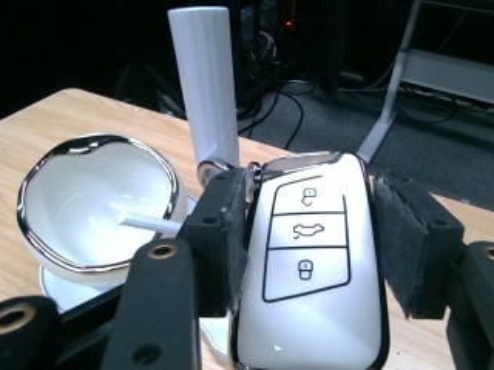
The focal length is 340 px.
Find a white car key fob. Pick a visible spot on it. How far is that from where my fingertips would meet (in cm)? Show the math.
Where the fingertips would meet: at (308, 204), depth ≈ 11.2 cm
White car key fob: at (311, 319), depth ≈ 7.6 cm
Ahead = object depth − fingertip depth = 7.6 − 11.2 = -3.6 cm
Right of the fingertips ≈ -0.2 cm
Down from the fingertips ≈ 2.4 cm
Distance = √(ahead² + right² + down²) = √((-3.6)² + (-0.2)² + 2.4²) = 4.3 cm
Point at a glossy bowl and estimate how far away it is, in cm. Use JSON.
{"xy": [104, 176], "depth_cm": 31.9}
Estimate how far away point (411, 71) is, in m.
1.478
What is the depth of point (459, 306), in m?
0.070
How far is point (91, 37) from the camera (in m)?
1.191
